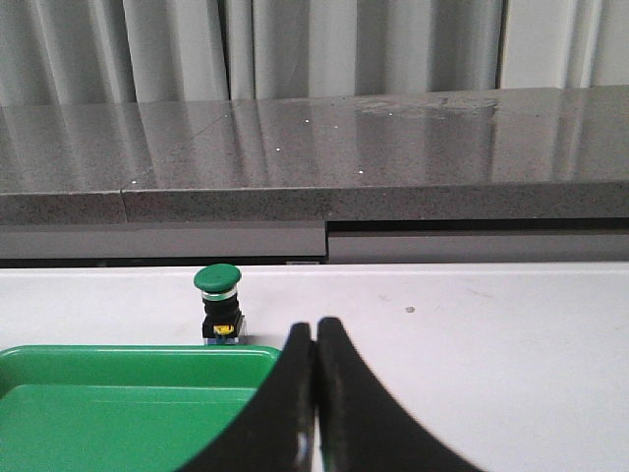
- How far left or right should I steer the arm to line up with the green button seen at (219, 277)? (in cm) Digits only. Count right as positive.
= -8.0
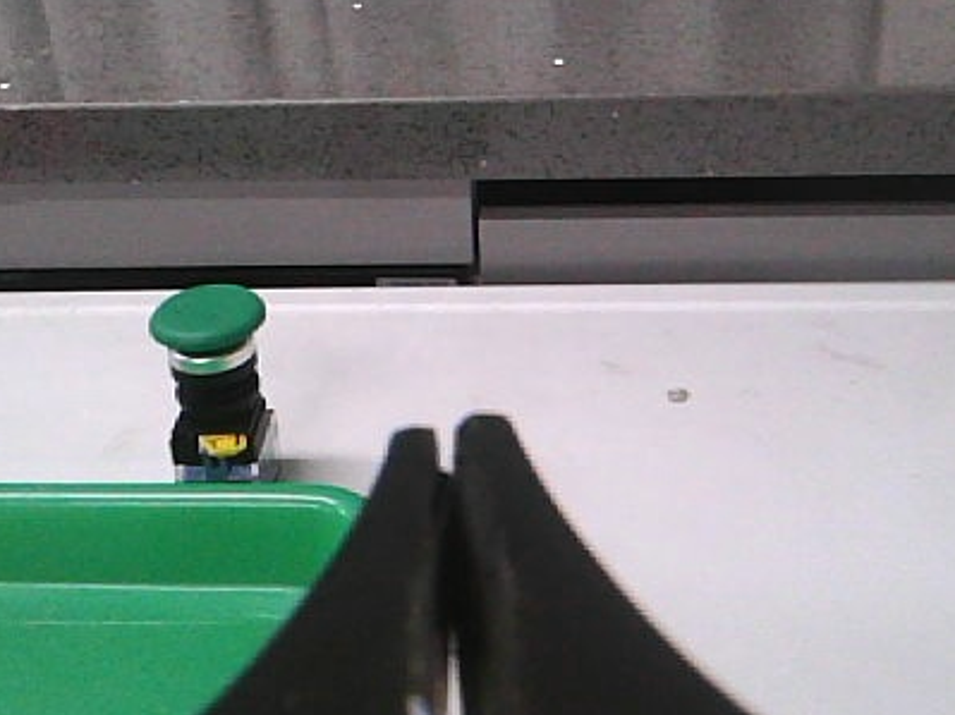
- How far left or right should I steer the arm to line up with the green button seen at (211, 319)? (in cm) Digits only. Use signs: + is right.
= -8.1
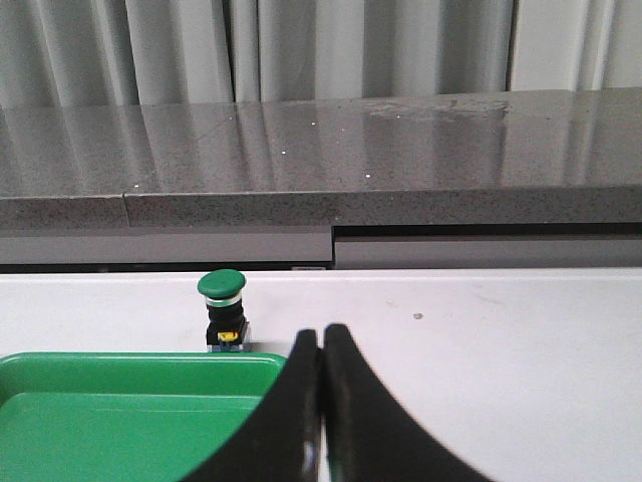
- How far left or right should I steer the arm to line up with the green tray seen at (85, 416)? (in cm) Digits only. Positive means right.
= -17.8
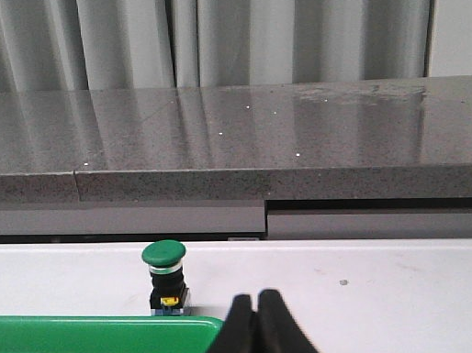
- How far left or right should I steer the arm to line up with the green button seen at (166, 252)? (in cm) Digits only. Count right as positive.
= -8.0
